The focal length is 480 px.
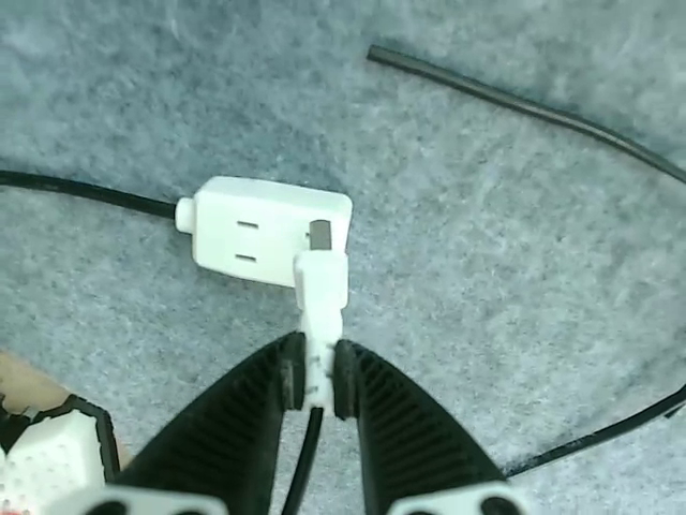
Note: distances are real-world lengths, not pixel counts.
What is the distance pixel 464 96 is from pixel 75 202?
133mm

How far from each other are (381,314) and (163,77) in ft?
0.36

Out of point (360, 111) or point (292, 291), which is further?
point (292, 291)

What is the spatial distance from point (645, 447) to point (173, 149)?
23.5cm

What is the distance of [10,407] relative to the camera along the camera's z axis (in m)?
0.21

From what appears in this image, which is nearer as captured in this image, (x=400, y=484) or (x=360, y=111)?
(x=400, y=484)

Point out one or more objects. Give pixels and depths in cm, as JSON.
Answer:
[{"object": "white outlet socket", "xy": [269, 231], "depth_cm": 15.0}]

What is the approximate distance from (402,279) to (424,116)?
5.9 centimetres

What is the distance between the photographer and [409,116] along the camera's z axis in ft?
0.50

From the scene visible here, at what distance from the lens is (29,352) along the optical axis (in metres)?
0.19

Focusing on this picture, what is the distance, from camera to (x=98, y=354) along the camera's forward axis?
0.19 metres

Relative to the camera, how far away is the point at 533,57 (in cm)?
14.3

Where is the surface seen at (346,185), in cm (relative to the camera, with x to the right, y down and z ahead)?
(-0.3, -2.4, 16.2)

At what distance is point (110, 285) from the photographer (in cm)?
18.0

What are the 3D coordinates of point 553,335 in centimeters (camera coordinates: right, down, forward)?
(7.8, 3.0, 19.0)

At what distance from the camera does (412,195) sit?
163 mm

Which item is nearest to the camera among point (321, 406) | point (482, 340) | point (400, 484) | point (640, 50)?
point (400, 484)

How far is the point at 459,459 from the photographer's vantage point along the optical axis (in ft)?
0.28
